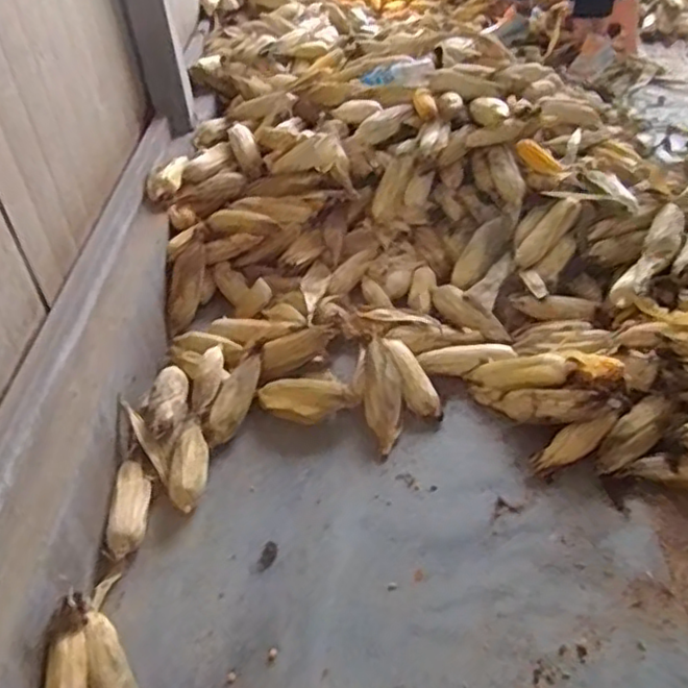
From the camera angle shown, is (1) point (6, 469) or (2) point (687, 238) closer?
(1) point (6, 469)

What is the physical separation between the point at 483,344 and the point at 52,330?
0.802 meters

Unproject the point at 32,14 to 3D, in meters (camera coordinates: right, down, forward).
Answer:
(-0.524, -0.556, 1.172)

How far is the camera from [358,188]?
1.647m

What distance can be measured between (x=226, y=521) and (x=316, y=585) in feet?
0.641

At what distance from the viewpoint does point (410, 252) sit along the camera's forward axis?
1.615 metres

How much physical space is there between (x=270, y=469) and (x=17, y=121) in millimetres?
732

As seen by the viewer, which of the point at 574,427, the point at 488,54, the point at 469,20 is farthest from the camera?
the point at 469,20

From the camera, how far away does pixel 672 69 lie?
2341 mm

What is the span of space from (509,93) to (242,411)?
1012 mm

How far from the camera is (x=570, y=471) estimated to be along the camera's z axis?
1.188m

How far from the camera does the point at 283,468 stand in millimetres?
1257

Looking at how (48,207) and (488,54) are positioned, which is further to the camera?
(488,54)

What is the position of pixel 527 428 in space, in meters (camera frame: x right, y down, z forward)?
(0.335, 0.155, 1.268)

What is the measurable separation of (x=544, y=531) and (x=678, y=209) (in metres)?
0.782

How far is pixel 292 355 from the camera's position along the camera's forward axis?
54.10 inches

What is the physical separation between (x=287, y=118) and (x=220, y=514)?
3.566ft

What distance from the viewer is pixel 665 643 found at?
97.4 centimetres

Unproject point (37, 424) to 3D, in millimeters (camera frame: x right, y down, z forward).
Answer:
(-479, 126, 1087)

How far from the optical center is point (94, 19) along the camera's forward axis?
1435 millimetres

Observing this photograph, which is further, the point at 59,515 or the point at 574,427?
the point at 574,427

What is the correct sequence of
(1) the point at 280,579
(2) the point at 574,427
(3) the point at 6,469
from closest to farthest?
(3) the point at 6,469 < (1) the point at 280,579 < (2) the point at 574,427

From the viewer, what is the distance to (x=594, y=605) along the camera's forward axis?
3.367ft
